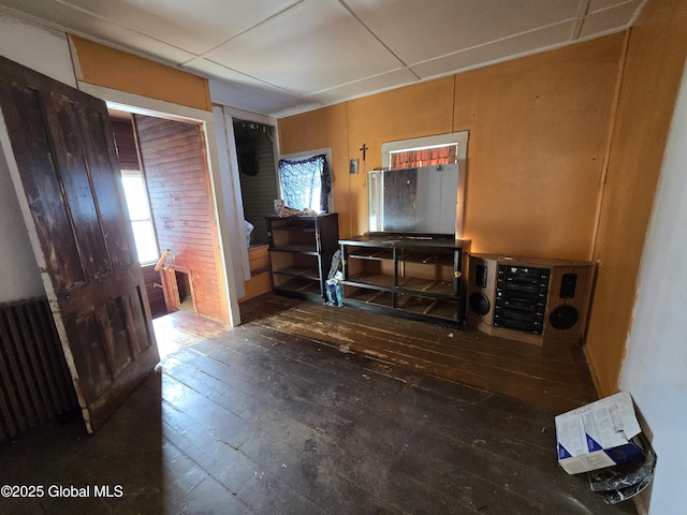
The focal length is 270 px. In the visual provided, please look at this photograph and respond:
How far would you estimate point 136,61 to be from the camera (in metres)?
2.21

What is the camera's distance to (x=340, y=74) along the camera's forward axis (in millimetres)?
2734

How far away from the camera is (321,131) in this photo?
12.3ft

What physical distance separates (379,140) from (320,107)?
101cm

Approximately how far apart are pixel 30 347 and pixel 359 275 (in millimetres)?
2940

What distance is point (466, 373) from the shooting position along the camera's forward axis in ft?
6.99

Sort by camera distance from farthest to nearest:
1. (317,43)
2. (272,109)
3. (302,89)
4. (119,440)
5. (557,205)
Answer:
(272,109) → (302,89) → (557,205) → (317,43) → (119,440)

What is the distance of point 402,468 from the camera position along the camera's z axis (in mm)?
1421

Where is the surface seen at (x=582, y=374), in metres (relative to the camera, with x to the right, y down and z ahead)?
(1.80, 0.89, 2.06)

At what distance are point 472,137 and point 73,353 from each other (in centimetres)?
365

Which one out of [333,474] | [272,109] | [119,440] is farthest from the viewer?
[272,109]

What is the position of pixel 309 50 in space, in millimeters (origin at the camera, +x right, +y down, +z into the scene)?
(-275, -1683, 2230)

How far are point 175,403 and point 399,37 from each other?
125 inches

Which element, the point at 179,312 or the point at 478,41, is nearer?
the point at 478,41

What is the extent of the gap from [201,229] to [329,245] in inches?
61.3

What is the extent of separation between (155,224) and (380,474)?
396 centimetres

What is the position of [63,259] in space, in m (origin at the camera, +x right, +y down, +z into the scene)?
(-1.64, 0.01, 1.61)

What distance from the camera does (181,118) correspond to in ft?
8.41

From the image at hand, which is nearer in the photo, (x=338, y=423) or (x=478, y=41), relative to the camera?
(x=338, y=423)

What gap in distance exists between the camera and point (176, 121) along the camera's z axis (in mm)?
2957

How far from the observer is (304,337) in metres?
2.80

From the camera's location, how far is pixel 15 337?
1.67m

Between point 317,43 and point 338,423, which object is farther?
point 317,43
